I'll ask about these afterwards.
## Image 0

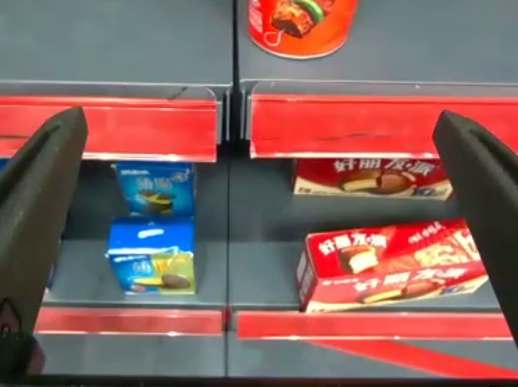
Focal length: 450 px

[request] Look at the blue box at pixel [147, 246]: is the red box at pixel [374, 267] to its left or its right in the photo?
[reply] right
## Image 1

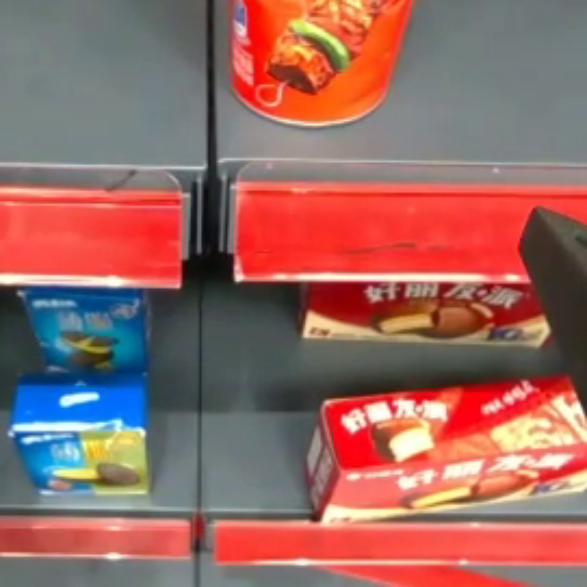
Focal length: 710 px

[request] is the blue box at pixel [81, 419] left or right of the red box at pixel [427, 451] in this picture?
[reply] left
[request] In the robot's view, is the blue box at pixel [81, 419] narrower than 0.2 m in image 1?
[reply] yep
